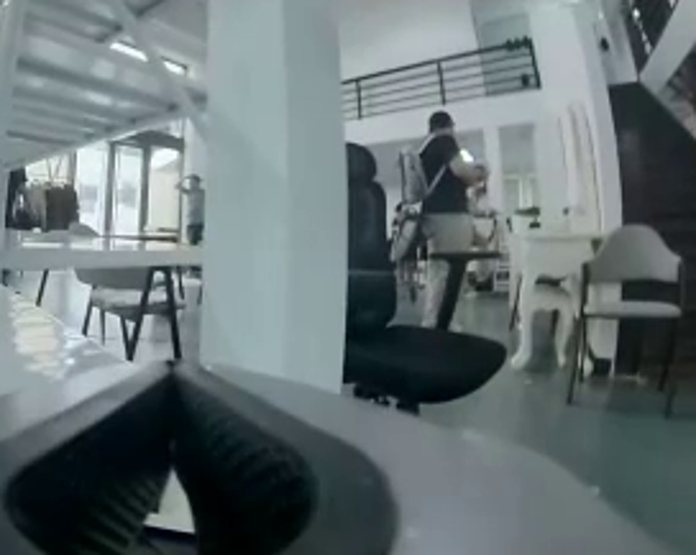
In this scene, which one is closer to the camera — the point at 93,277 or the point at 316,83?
the point at 316,83

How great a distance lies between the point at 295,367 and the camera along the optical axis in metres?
0.750

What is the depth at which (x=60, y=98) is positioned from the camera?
747 millimetres

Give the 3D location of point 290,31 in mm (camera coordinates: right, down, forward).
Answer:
(-80, -466, 647)

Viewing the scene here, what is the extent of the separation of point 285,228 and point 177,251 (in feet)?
0.859

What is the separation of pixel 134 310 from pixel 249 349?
3.245ft

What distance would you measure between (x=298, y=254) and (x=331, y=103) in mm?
350

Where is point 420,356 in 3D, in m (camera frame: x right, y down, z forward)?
(0.208, 0.223, 1.184)

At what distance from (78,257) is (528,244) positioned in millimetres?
2375

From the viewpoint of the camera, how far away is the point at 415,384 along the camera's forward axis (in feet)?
3.482

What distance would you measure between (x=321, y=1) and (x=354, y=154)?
2.485 ft

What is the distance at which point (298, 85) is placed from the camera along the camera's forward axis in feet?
2.229

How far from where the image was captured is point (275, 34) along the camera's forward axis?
0.637m

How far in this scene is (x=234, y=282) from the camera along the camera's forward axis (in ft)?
2.415

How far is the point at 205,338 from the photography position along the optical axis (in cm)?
77.9

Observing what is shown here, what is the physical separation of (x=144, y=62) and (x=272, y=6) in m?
0.307

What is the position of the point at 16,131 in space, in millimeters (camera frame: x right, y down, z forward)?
(-1184, -493, 969)

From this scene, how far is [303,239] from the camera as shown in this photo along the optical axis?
728mm

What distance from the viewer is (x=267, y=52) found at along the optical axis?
648 mm
